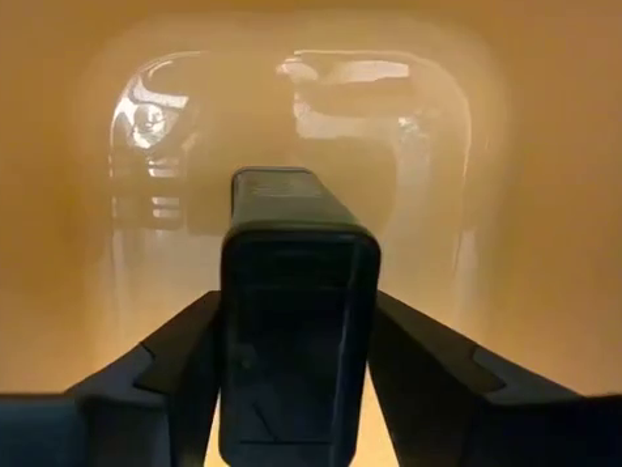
How far are the fingers' ends from the dark grey box at (294,310), in centimeters? -> The dark grey box at (294,310) is 2.6 centimeters away.
